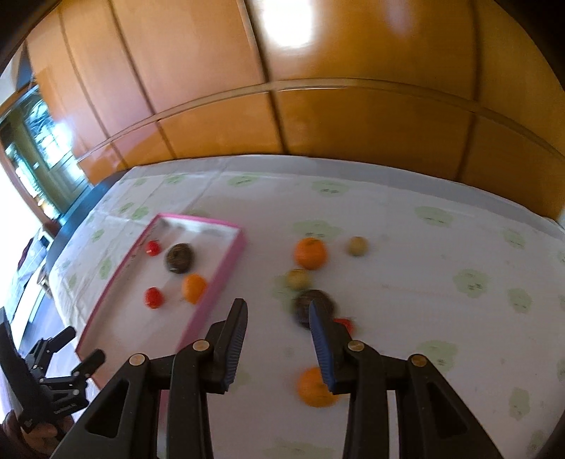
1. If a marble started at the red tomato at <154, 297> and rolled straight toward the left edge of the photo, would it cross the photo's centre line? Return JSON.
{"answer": "no"}
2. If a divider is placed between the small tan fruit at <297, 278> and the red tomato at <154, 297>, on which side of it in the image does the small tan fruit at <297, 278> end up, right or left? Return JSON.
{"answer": "right"}
